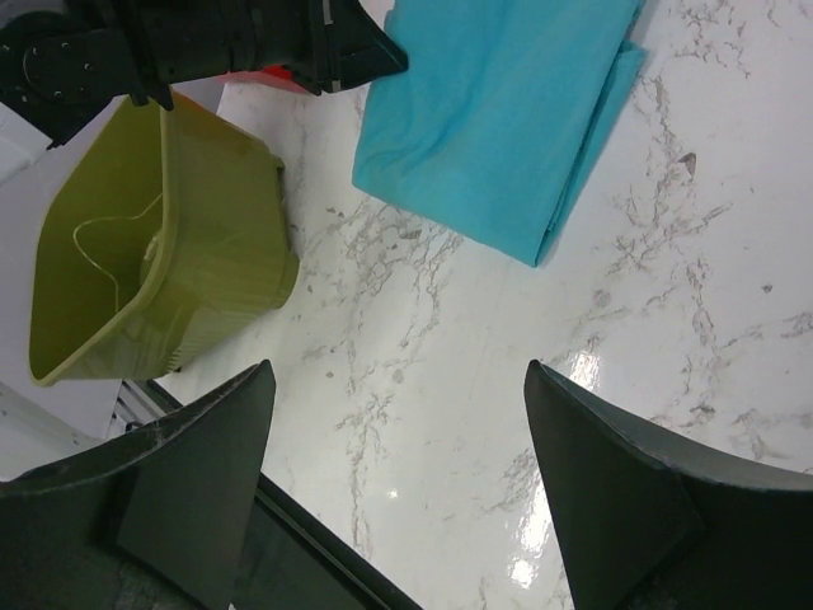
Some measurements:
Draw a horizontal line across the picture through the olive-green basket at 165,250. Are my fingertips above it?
no
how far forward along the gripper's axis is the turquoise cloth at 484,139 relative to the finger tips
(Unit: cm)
28.9 cm
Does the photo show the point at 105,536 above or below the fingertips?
below
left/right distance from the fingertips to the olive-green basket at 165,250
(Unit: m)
0.208 m left
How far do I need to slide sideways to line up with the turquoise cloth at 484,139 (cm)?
7.0 cm right
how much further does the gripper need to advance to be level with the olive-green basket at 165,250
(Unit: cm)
24.2 cm
